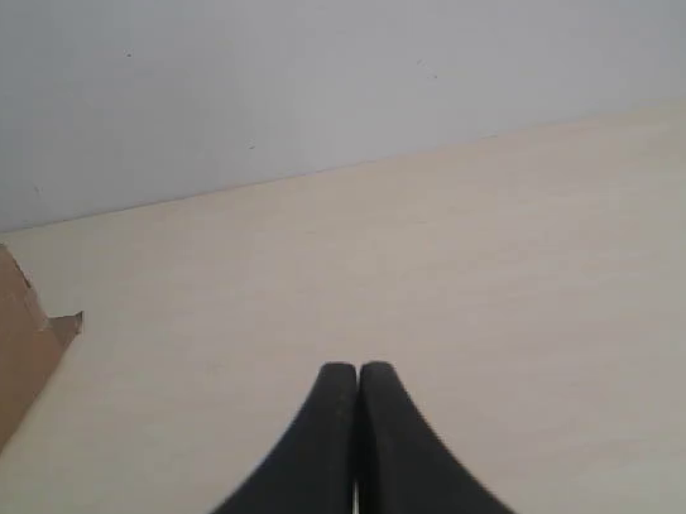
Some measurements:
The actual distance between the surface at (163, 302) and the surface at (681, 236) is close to 40.7 cm.
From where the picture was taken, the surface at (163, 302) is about 52.2 cm away.
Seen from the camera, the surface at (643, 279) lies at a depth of 42.7 cm.
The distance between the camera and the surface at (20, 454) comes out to 40.8 cm.
